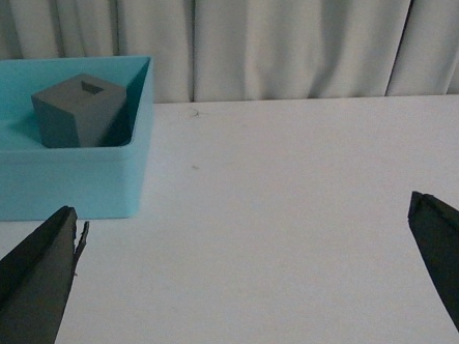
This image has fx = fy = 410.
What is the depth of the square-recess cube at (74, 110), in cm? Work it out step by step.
Physical span: about 12.0 cm
Endpoints: (36, 112), (127, 108)
Apparent span = sqrt((127 - 36)^2 + (112 - 108)^2) = 91 px
Depth = focal length * physical span / apparent span = 410 * 12.0 / 91 = 54.1 cm
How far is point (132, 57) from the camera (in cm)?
60.8
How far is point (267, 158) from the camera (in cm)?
55.7
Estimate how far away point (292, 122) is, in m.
0.635
